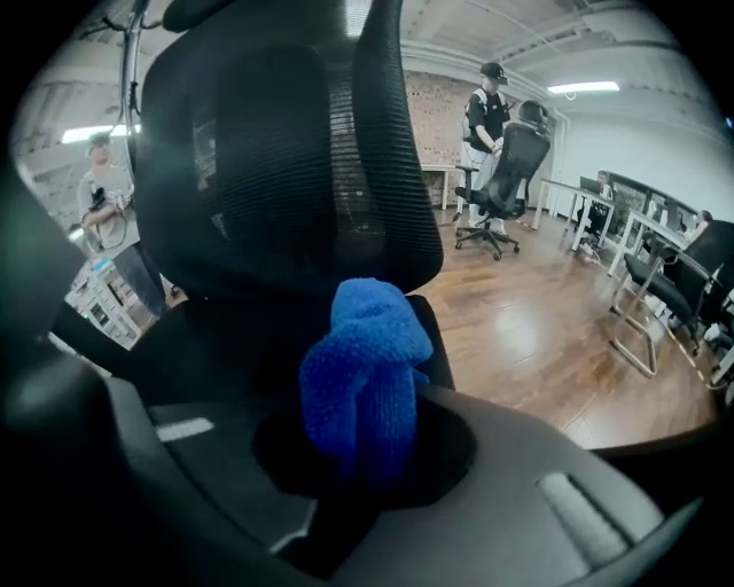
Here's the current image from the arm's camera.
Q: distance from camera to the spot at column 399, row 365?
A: ~6.7 cm
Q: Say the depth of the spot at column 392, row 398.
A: ~6.4 cm
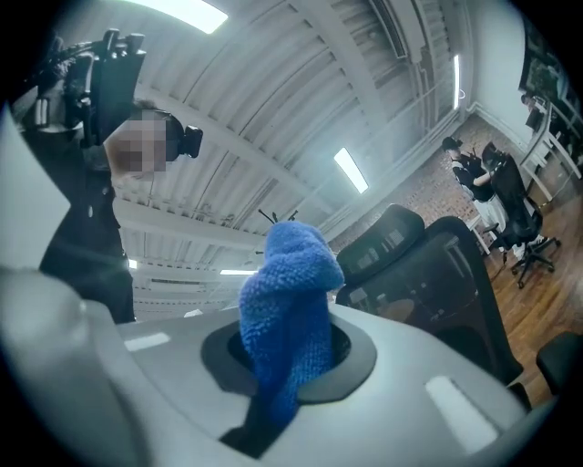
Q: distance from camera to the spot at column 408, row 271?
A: ~33.3 cm
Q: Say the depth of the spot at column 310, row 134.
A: ~161.3 cm
